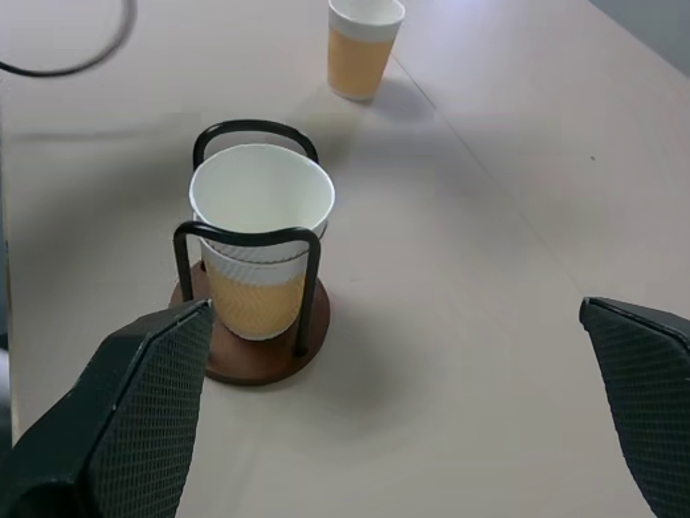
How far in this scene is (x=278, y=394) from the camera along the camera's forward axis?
31.1 centimetres

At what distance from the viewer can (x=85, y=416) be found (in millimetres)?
62

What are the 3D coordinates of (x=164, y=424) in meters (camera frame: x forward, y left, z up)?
(0.077, 0.027, -0.025)

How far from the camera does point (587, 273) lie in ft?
1.35

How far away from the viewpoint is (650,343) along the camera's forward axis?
0.08 m

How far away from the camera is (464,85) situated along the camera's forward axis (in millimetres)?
559

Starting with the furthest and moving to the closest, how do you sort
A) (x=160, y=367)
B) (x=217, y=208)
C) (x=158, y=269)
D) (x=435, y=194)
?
(x=435, y=194) > (x=158, y=269) > (x=217, y=208) > (x=160, y=367)

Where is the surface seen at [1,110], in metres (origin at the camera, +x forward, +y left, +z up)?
(0.432, 0.287, 0.124)

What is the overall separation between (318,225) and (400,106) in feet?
1.02

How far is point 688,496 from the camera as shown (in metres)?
0.07

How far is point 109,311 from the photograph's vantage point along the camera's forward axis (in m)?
0.33

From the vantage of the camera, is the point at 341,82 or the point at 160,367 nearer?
the point at 160,367

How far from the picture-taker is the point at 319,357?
33.0 cm

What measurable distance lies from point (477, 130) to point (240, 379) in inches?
13.47

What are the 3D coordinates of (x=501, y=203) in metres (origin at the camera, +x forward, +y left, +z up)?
(0.449, -0.134, 0.048)

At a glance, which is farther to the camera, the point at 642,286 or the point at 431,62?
the point at 431,62

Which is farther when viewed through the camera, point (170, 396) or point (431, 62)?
point (431, 62)

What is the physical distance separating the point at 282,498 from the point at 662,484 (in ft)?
0.76

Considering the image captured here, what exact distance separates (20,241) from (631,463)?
1.264 feet

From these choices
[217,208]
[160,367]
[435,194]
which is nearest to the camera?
[160,367]

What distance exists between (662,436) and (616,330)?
2.0 centimetres

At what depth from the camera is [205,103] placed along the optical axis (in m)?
0.47

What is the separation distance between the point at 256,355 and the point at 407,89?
1.129ft
